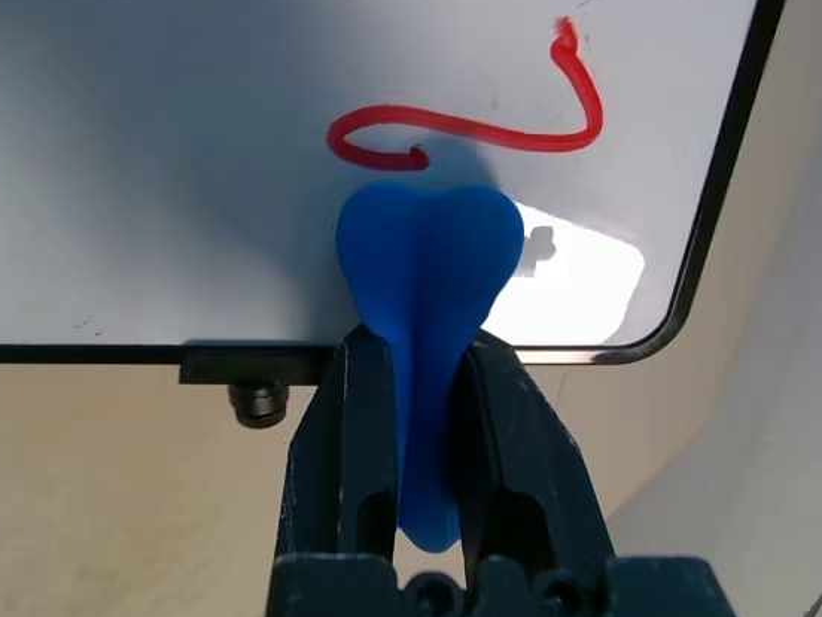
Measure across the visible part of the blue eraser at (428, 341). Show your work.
Real size ~ 7.0 cm
Edge pixels: (425, 549), (431, 189)
Size in pixels = sqrt((431 - 425)**2 + (549 - 189)**2) = 360 px
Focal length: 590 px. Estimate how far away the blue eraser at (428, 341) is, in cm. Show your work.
Depth = focal length * real size / size in pixels = 590 * 7.0 / 360 = 11.5 cm
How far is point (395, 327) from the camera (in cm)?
11.0
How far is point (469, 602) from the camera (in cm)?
6.4
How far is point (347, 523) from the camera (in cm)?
7.3
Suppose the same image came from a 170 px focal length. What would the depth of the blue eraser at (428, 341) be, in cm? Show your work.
Depth = focal length * real size / size in pixels = 170 * 7.0 / 360 = 3.3 cm
